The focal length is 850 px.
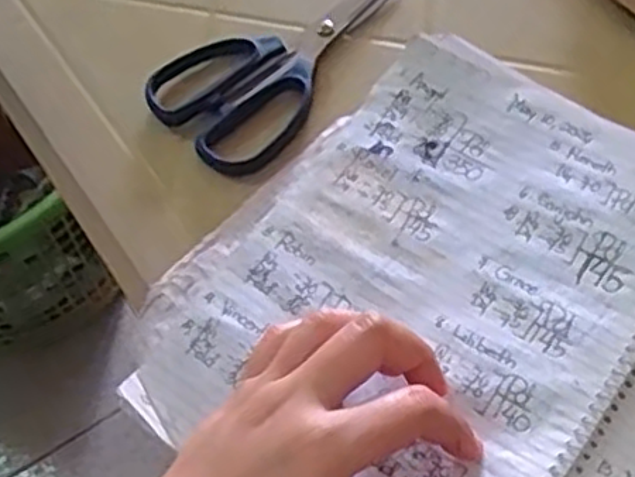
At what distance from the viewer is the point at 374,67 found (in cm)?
47.6

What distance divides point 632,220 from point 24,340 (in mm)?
926

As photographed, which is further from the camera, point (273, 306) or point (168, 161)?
point (168, 161)

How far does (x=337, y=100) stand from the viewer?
1.537 ft

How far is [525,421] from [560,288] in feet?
0.214

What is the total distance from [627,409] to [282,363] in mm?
148

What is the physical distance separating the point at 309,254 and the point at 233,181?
7.3 cm

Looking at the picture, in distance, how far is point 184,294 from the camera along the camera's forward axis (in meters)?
0.418

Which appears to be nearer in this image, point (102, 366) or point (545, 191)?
point (545, 191)

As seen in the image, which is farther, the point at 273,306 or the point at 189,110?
the point at 189,110

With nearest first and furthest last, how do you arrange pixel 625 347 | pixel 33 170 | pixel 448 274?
pixel 625 347
pixel 448 274
pixel 33 170

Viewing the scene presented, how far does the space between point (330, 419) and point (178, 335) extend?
11.3 centimetres

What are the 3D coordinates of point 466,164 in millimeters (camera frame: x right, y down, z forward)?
(76, -37, 426)

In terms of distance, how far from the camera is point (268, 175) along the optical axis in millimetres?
453

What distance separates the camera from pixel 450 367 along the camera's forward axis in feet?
1.229

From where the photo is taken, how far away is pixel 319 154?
1.472 ft

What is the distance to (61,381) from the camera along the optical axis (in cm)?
119.3

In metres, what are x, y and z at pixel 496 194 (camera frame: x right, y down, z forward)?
(0.088, -0.022, 0.415)

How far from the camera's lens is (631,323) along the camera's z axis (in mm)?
366

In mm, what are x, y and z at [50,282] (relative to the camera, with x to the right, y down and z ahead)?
(-312, 53, 1030)

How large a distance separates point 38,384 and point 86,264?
0.768 feet

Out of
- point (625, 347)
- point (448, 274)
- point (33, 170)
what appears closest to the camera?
point (625, 347)

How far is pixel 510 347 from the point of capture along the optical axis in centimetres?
37.4
